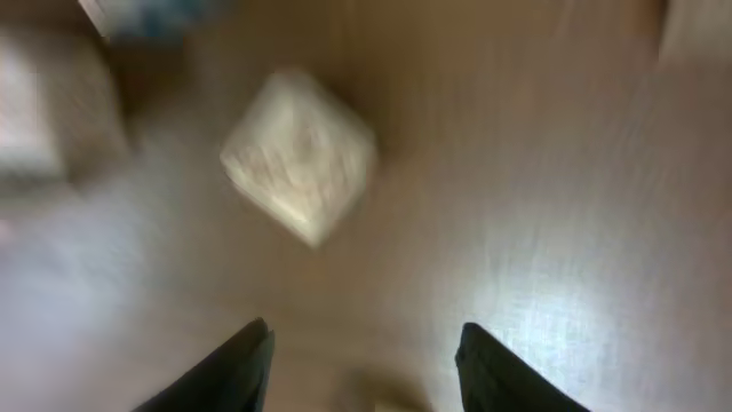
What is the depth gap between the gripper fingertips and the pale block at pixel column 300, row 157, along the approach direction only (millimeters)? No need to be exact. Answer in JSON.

{"answer_mm": 25}

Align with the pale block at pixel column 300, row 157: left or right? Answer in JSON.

{"answer": "left"}

